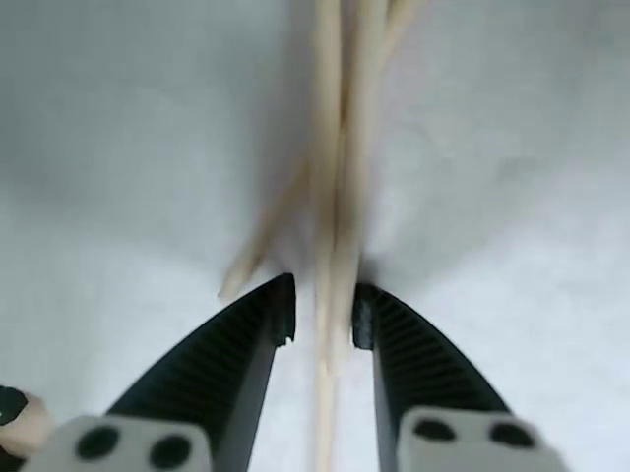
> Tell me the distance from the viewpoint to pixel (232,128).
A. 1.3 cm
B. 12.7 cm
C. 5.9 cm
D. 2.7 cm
B.
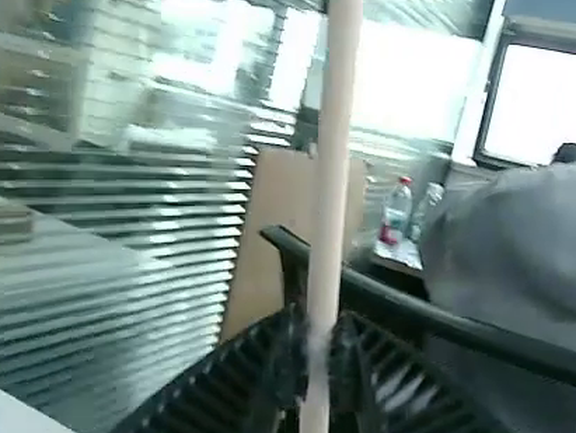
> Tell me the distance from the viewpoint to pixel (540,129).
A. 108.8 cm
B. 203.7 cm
B.
